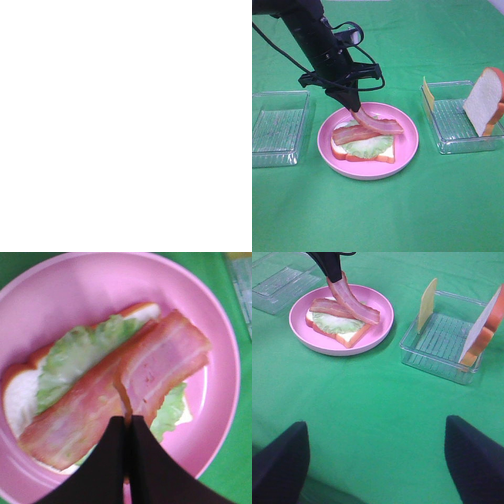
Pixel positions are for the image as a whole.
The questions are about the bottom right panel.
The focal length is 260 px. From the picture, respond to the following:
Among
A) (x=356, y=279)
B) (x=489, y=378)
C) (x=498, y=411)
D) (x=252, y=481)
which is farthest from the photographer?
(x=356, y=279)

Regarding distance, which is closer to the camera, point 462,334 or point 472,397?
point 472,397

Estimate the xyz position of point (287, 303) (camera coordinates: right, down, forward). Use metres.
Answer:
(-0.201, -0.167, 0.579)

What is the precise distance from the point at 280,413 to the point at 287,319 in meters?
0.23

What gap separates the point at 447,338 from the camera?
1.698 ft

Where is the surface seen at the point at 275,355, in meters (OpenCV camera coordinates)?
(-0.187, -0.041, 0.477)

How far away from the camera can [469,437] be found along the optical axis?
0.10 m

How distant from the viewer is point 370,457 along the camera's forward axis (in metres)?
0.36

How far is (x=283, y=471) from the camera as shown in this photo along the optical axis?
0.09 meters

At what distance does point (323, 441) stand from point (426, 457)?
0.475 ft

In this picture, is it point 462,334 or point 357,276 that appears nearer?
point 462,334

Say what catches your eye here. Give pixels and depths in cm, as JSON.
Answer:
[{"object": "plate", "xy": [380, 330], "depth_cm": 51.5}]

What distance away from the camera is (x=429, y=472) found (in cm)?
35.3

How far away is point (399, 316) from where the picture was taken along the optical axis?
559 mm

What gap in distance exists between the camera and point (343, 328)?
49.2cm

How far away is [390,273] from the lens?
670 mm

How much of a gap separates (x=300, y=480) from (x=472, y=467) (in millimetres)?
66

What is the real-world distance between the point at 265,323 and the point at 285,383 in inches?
6.78
